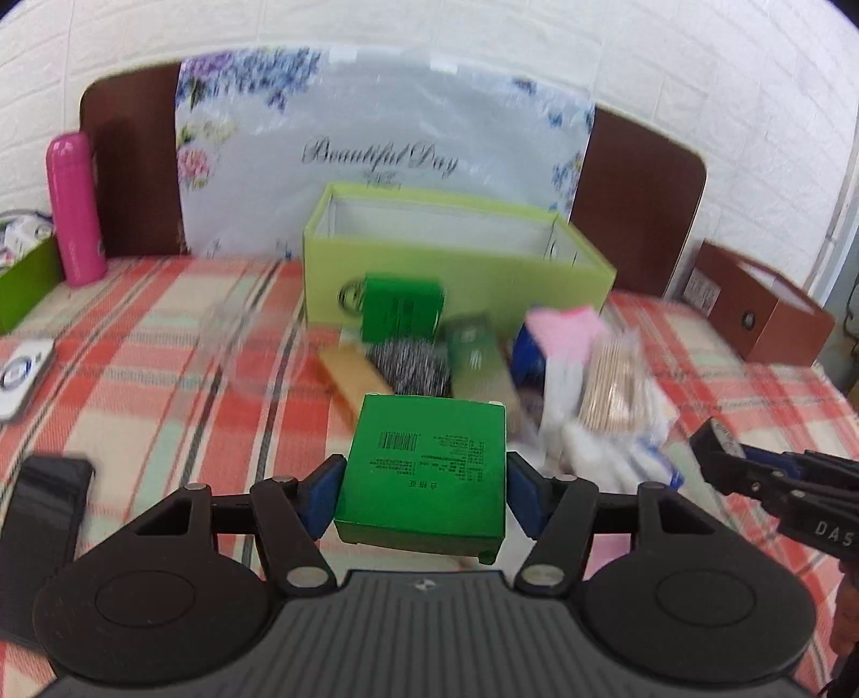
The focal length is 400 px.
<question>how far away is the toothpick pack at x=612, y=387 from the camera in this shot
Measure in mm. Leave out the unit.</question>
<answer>272</answer>
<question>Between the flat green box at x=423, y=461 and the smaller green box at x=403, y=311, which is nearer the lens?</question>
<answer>flat green box</answer>
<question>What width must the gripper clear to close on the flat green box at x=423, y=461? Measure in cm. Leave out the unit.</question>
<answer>5.6</answer>
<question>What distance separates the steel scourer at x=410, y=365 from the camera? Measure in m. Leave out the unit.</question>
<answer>0.279</answer>
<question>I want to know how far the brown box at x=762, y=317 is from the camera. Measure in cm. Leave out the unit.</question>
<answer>39.5</answer>
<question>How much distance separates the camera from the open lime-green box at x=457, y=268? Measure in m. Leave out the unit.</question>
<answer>0.319</answer>
